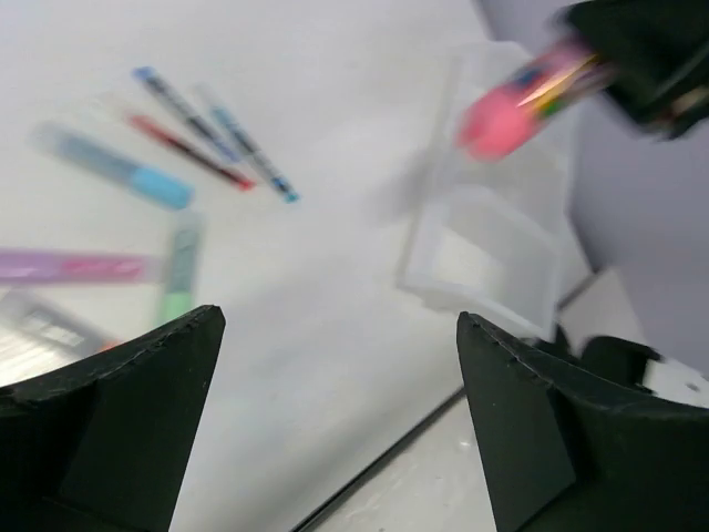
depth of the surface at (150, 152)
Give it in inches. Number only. 14.6
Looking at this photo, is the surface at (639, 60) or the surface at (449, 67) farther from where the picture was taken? surface at (449, 67)
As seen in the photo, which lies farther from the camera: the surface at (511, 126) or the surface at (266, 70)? surface at (266, 70)
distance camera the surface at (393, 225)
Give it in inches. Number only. 19.4
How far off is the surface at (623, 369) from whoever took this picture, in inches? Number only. 17.4
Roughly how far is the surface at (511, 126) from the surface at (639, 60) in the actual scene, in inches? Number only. 3.1
